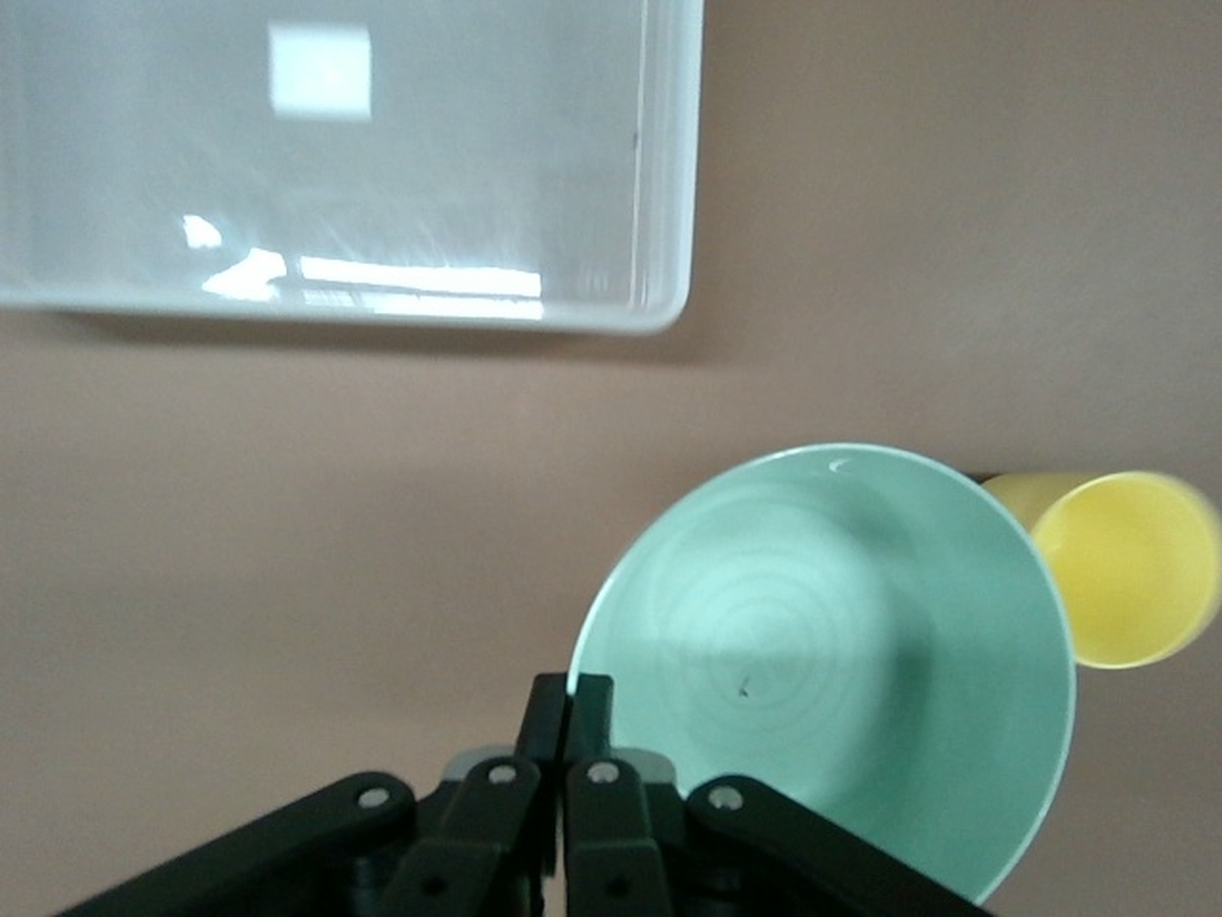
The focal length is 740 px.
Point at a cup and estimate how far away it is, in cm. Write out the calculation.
Location: (1131, 539)
Edges: (1102, 476), (1105, 667)
Size in pixels = √((1105 − 1102)² + (667 − 476)²) = 191 px
True size ≈ 7.5 cm
Depth = focal length × true size / size in pixels = 740 × 7.5 / 191 = 29.1 cm
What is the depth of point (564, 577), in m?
0.362
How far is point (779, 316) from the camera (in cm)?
35.0
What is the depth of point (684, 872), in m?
0.108
